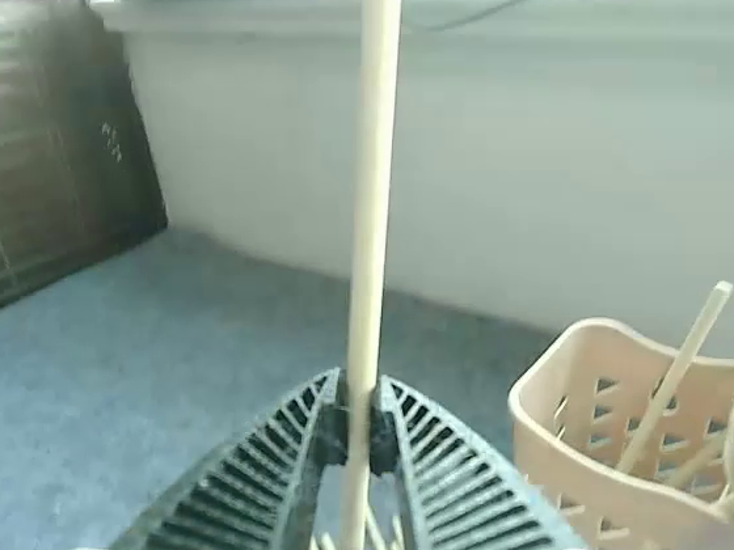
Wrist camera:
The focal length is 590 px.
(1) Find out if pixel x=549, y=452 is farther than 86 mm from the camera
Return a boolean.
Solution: true
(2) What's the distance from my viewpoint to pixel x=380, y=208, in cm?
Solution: 11.7 cm
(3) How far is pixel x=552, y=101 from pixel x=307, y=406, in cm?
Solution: 38.9 cm
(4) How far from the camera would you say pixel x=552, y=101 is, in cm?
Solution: 44.3 cm
